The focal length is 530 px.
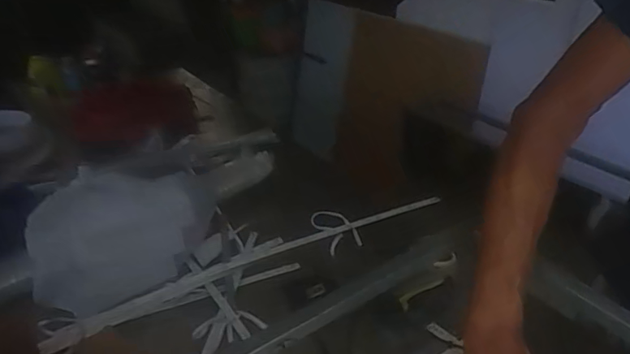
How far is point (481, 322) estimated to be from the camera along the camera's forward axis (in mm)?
554

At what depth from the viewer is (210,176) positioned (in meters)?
1.03

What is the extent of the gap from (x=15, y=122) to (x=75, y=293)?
0.63 m

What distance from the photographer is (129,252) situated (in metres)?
0.81

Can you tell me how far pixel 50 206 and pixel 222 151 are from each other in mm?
361

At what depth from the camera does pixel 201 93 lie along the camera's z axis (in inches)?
58.29

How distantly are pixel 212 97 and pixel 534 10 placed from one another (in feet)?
3.47

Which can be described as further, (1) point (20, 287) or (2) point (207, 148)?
(2) point (207, 148)

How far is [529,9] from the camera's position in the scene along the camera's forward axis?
1.71 m

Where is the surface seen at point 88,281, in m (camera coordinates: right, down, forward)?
(-0.346, 0.160, 0.815)

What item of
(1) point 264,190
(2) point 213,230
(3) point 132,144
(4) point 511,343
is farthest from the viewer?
(3) point 132,144

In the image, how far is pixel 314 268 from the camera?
35.16 inches

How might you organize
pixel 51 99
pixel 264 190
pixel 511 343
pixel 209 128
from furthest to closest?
pixel 51 99
pixel 209 128
pixel 264 190
pixel 511 343

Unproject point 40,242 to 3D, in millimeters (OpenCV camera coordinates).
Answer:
(-421, 100, 816)

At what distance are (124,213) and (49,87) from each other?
120.6cm

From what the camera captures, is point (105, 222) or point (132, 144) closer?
point (105, 222)

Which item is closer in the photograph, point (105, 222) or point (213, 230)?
point (105, 222)

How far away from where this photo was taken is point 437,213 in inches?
39.80

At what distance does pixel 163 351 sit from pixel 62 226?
0.25 meters

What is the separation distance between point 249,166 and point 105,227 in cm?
33.2

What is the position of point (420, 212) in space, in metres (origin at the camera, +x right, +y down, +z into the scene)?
(0.200, 0.067, 1.012)

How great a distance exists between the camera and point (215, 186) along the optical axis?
102.2cm

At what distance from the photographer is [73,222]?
2.693 feet
